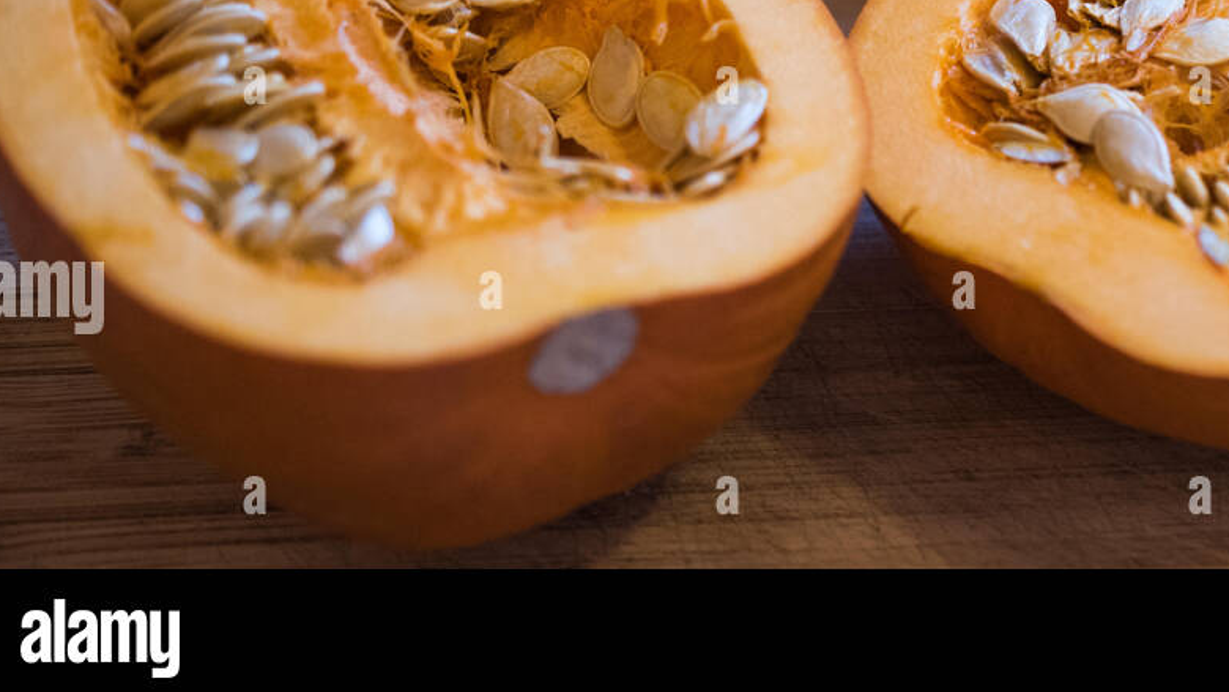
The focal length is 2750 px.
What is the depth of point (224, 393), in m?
0.495
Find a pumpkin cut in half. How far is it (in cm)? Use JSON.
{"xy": [412, 147], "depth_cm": 53.1}
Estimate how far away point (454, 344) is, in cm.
48.9
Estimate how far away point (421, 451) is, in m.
0.501
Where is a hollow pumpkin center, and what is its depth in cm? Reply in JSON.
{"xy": [405, 54], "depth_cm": 57.3}
